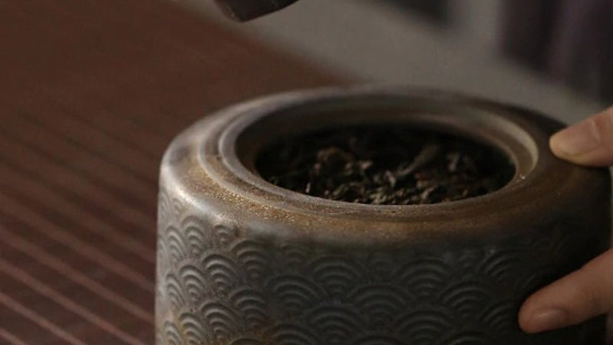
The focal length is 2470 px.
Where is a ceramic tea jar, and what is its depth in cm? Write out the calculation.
Pixel: (367, 284)
Edge pixels: (159, 284), (606, 247)
Size in pixels = √((606 - 159)² + (284 - 247)²) = 449 px
Actual size ≈ 12.9 cm
Distance from the camera = focal length · actual size / size in pixels = 2470 · 12.9 / 449 = 71.0 cm
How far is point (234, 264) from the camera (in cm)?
70.8
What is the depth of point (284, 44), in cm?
104.9
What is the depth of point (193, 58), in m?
1.036
